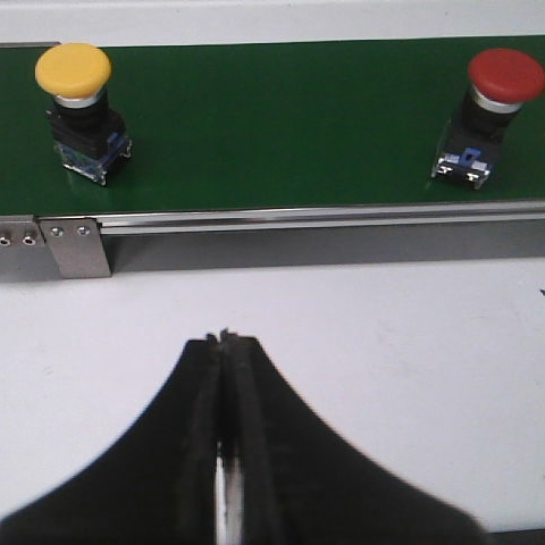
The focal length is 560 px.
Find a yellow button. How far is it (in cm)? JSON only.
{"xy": [72, 70], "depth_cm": 28.8}
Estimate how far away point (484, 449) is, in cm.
32.7
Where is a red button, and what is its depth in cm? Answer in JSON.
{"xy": [508, 76], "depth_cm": 29.9}
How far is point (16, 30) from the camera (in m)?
0.523
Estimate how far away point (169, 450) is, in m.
0.074
